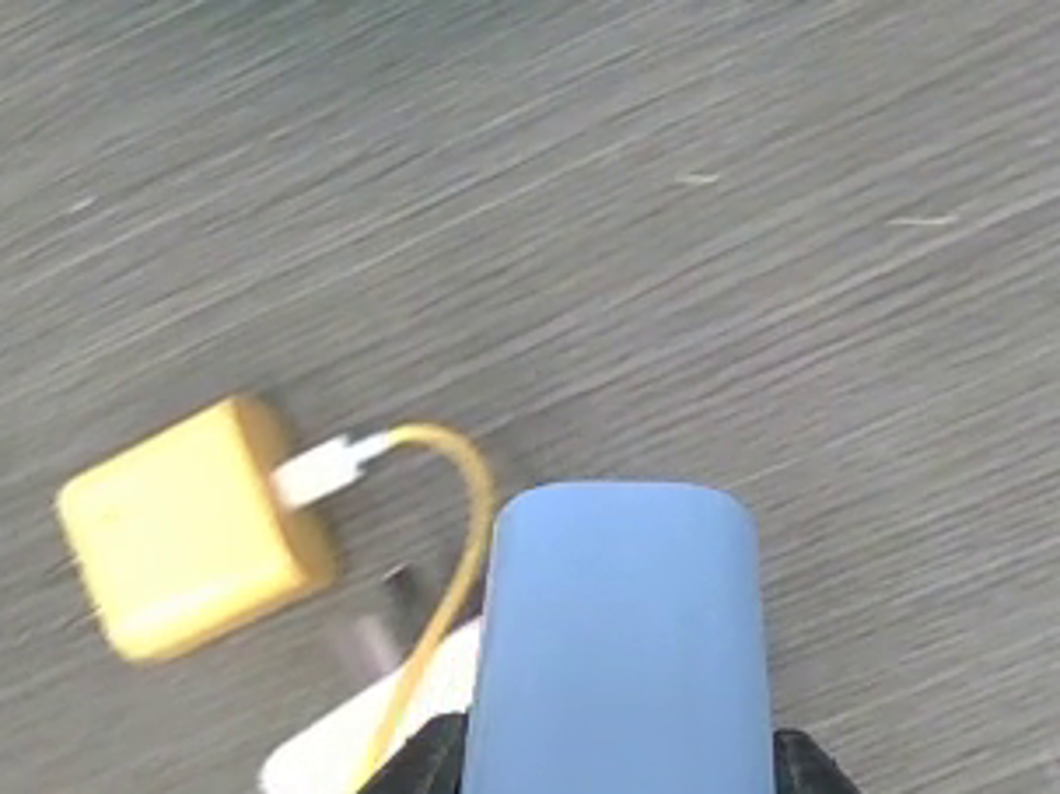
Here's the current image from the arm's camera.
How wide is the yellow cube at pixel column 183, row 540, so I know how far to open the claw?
~4.5 cm.
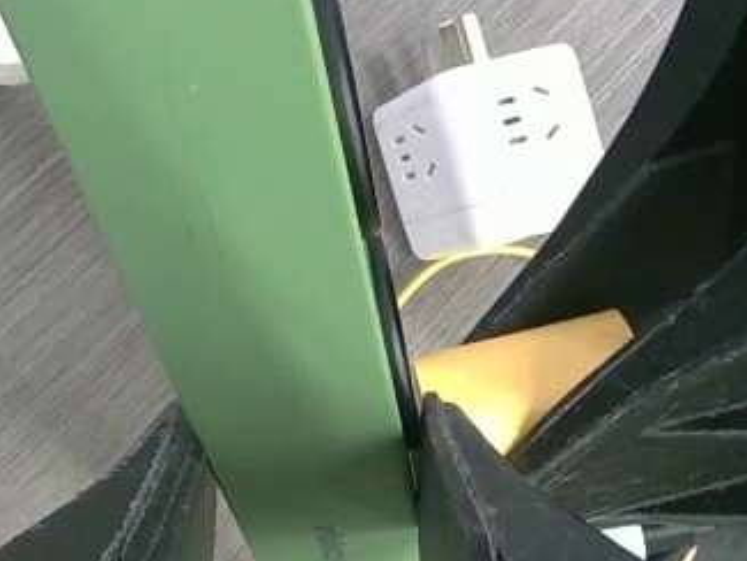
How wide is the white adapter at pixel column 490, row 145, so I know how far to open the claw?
~7.1 cm.
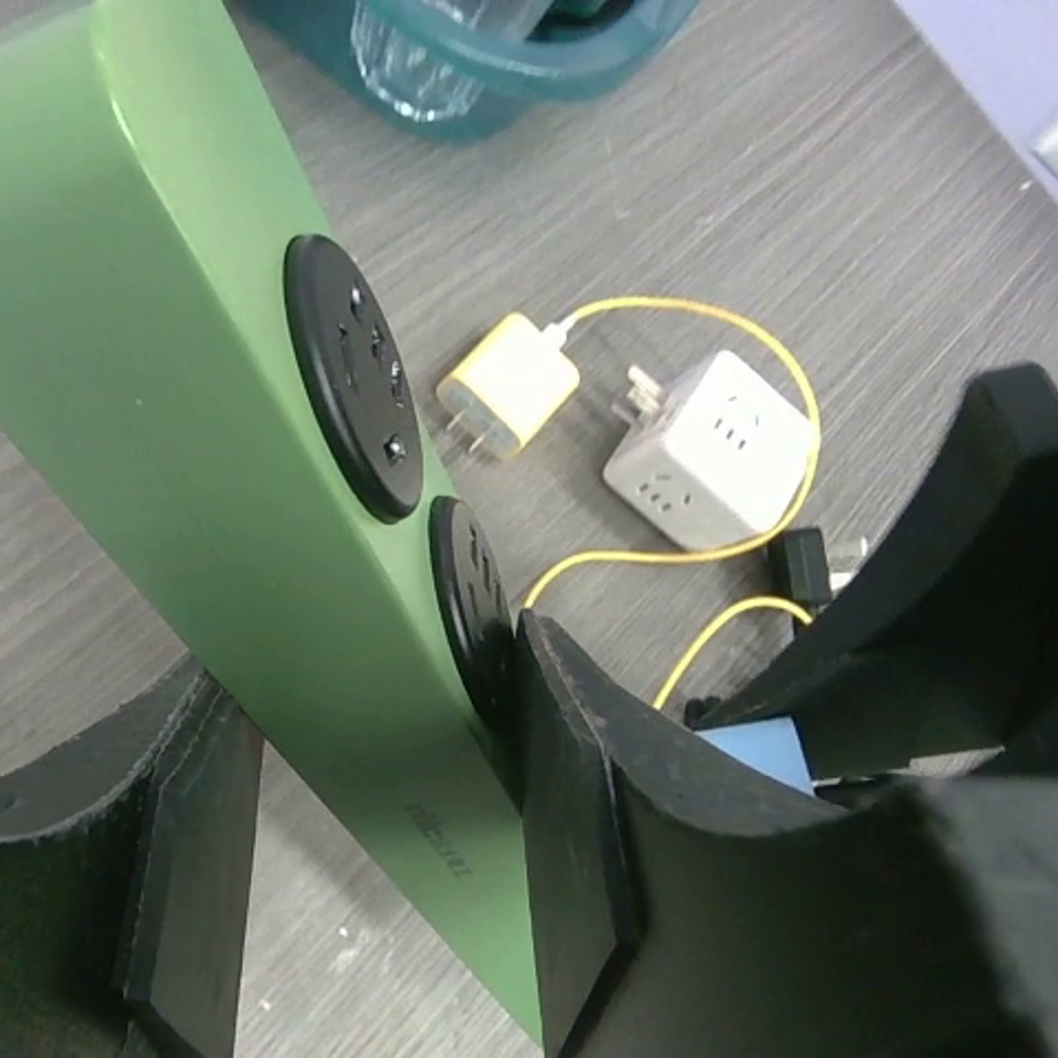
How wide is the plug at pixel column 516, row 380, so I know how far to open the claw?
~4.0 cm.
